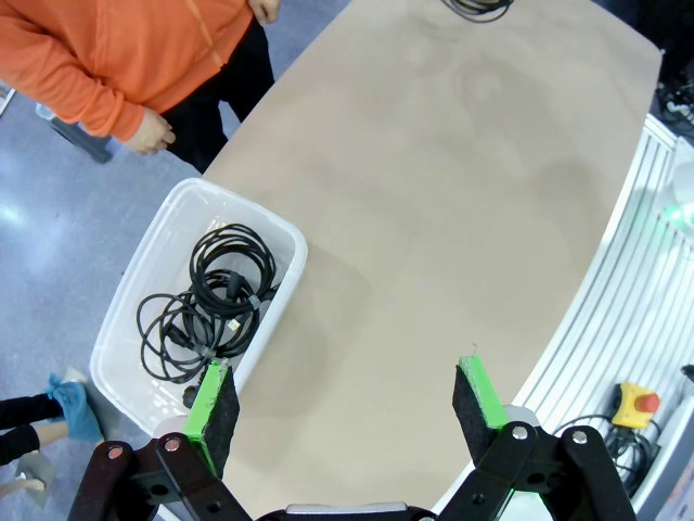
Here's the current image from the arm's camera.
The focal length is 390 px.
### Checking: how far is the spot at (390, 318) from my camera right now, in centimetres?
55.0

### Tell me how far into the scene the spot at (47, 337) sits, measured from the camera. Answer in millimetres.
1605

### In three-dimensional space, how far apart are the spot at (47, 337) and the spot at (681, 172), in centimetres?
257.9

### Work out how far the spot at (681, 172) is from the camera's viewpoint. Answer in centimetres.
64.1

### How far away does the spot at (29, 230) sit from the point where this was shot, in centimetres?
171.8

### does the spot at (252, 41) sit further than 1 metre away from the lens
Nope.

